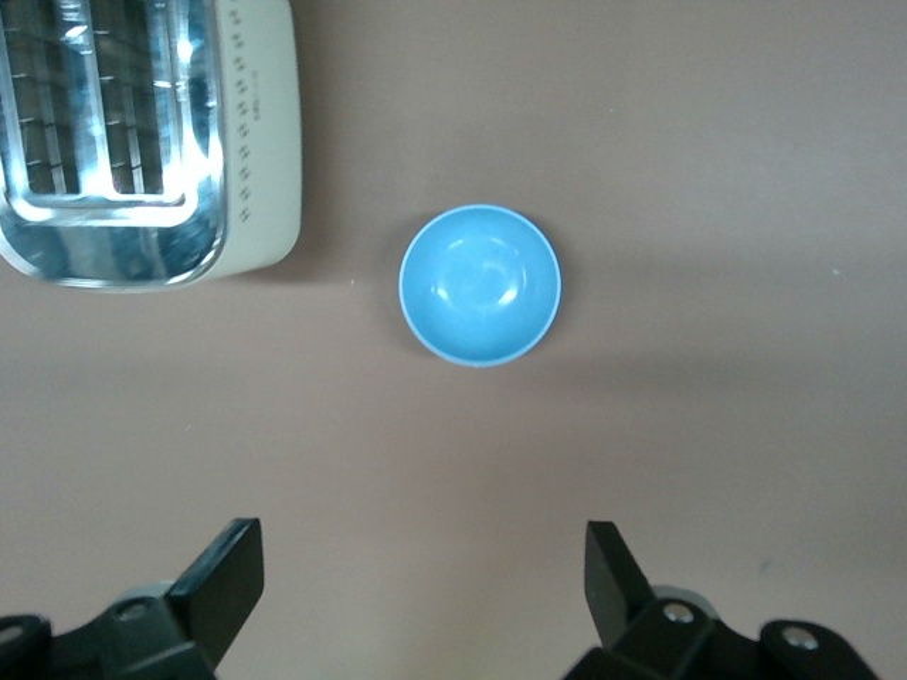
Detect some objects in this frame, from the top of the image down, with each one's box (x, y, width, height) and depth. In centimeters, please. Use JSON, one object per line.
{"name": "white toaster", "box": [0, 0, 302, 290], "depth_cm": 35.2}
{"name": "blue bowl", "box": [398, 205, 163, 162], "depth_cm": 49.7}

